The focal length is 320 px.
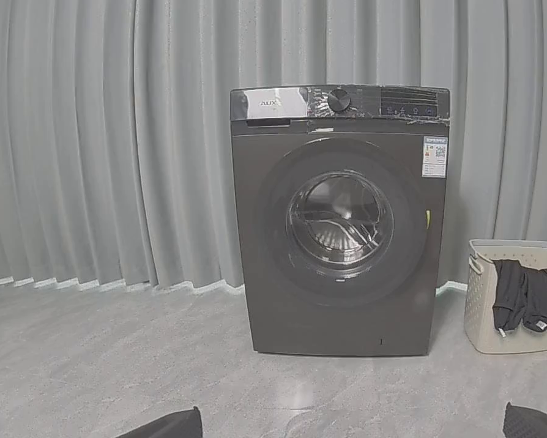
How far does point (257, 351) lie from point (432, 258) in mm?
652

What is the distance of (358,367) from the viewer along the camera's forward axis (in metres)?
0.923

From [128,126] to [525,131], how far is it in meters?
1.835

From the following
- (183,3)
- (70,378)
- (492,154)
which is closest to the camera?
(70,378)

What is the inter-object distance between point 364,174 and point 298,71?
712 millimetres

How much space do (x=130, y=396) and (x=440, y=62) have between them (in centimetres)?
169.6

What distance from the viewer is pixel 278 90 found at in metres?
0.829

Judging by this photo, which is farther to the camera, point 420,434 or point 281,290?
point 281,290

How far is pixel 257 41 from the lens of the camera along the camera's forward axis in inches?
50.74

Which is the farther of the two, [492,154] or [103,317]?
[103,317]

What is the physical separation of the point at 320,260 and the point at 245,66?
37.35 inches

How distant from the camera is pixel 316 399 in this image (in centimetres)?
81.3

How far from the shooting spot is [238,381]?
92.9 centimetres

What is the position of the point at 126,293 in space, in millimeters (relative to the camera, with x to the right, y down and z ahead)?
(-797, 378, 1649)

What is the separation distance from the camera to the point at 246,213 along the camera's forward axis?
0.930 metres

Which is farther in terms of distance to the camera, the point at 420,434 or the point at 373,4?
the point at 373,4

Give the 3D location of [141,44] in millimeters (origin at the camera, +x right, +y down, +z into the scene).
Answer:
(-629, -796, 1367)

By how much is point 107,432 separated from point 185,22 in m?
1.577

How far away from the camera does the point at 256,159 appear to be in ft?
2.911

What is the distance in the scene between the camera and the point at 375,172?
0.796 m

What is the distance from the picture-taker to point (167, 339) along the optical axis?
1203 mm

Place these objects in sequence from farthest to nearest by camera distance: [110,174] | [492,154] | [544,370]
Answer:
[110,174] → [492,154] → [544,370]

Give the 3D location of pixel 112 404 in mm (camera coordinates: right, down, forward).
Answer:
(-515, 542, 850)
